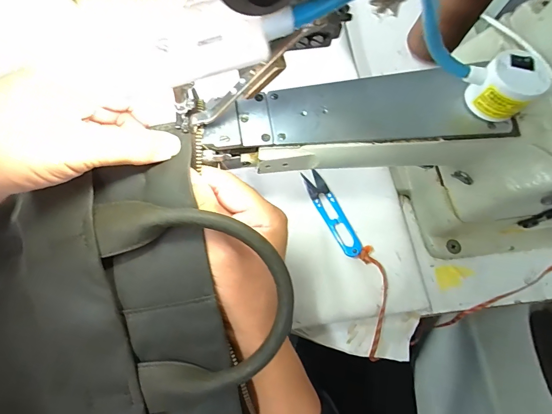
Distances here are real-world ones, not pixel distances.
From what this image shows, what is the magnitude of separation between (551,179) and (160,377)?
0.976 ft

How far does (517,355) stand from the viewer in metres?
0.606

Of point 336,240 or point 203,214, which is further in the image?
point 336,240

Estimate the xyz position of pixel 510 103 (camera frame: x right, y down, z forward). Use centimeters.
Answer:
(15.0, -6.7, 23.8)

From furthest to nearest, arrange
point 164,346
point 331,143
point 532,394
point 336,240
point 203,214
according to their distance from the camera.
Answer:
point 532,394, point 336,240, point 331,143, point 164,346, point 203,214

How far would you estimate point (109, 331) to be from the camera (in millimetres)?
209

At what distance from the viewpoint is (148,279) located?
0.211 m

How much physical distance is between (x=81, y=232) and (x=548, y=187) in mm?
319

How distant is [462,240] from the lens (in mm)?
385

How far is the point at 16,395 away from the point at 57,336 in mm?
44

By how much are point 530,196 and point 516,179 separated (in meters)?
0.023

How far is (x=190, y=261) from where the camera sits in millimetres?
209

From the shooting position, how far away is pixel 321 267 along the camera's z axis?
350 millimetres

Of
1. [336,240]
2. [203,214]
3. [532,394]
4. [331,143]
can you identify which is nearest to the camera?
[203,214]

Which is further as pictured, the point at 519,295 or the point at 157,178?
the point at 519,295

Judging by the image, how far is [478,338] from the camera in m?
0.569

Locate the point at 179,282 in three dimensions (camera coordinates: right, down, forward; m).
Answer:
(-0.061, 0.047, 0.210)

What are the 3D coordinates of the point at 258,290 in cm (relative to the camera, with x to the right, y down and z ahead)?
(-1.2, 5.4, 22.0)

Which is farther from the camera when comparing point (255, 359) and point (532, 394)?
point (532, 394)

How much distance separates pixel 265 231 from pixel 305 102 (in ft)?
0.318

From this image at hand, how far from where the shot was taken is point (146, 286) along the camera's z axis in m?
0.211

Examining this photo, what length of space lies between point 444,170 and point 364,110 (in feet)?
0.467

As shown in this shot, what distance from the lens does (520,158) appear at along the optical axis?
26.6 centimetres
